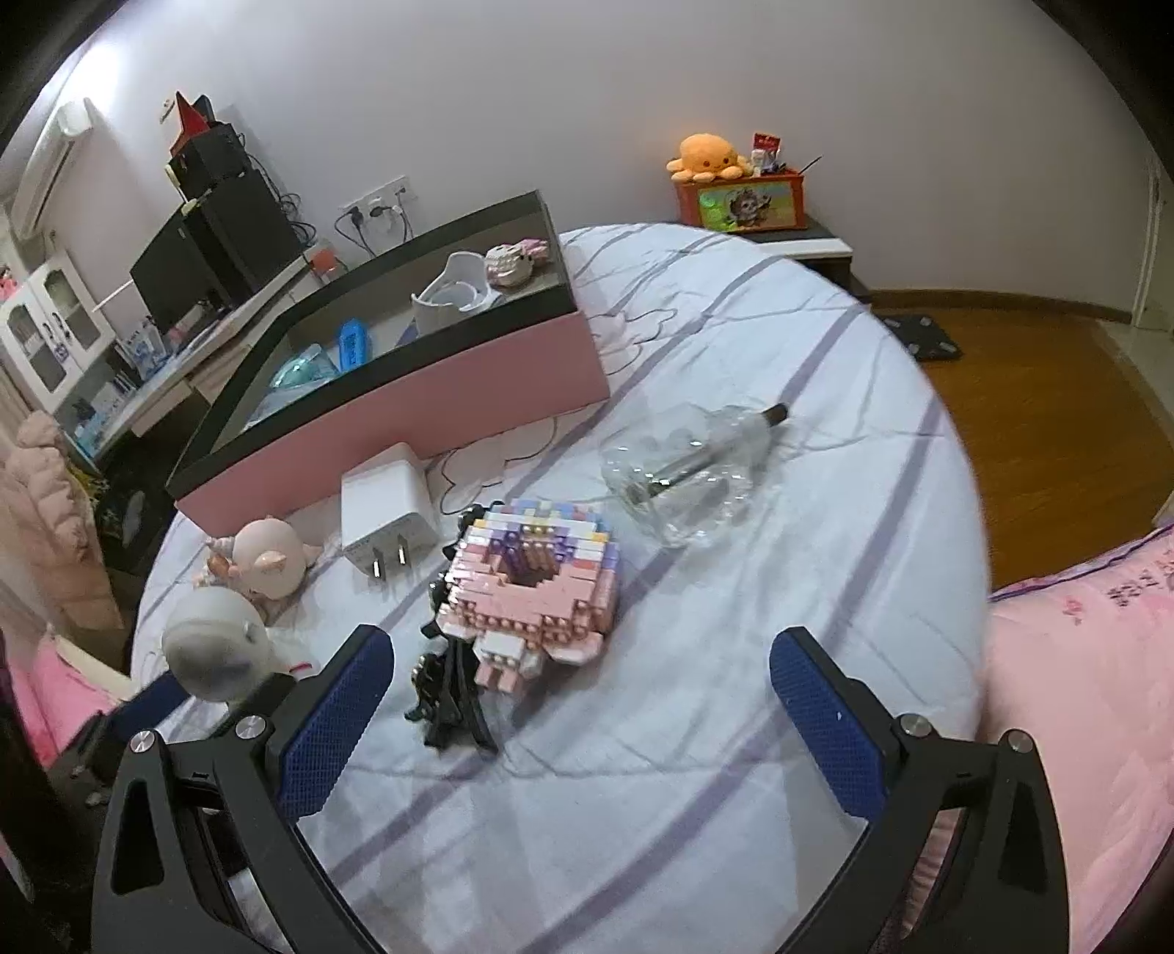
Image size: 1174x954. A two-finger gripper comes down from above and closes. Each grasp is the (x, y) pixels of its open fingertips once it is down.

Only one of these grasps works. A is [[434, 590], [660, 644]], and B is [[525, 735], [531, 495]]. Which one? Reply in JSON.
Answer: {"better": "B", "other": "blocked"}

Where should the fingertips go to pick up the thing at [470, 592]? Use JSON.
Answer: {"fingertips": [[473, 724], [590, 494]]}

